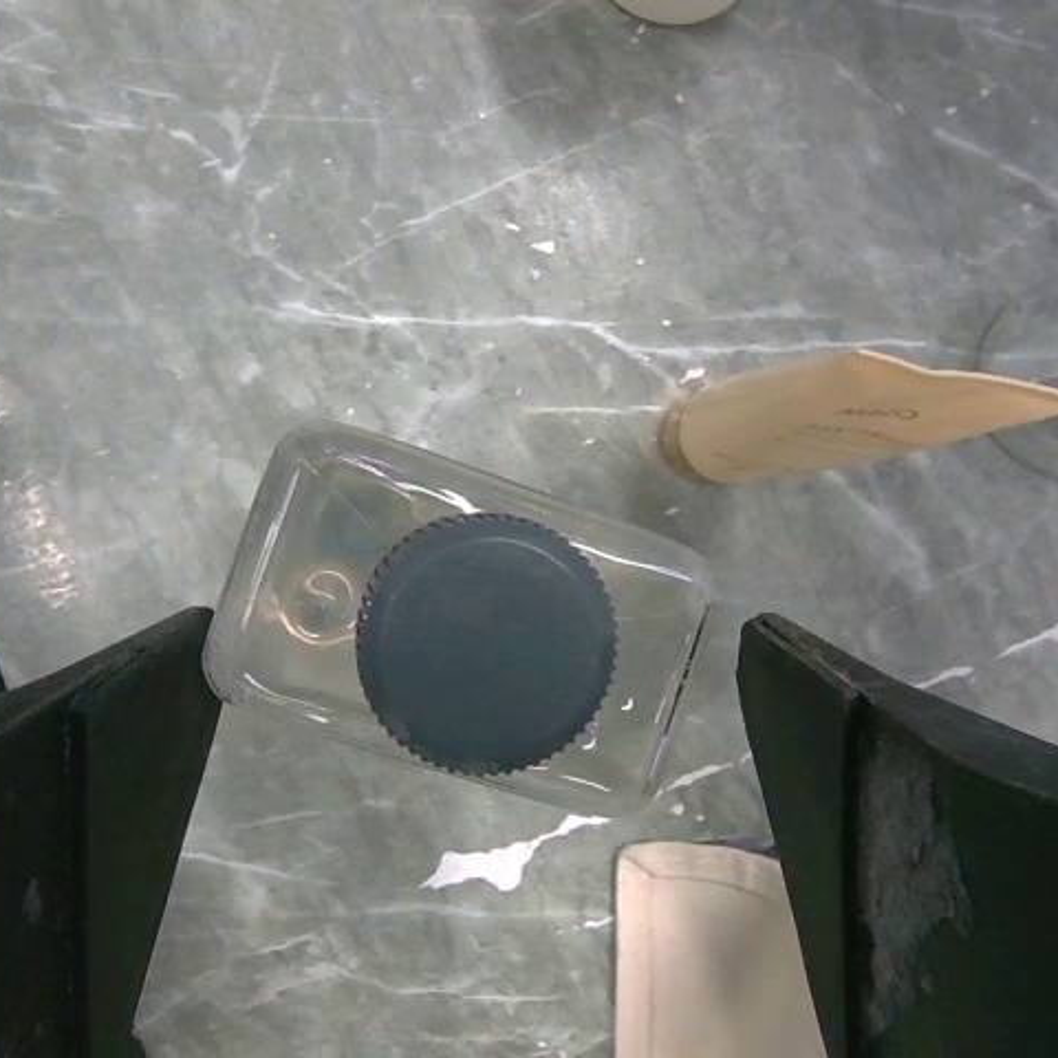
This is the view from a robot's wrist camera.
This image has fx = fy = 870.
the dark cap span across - 3.5 cm
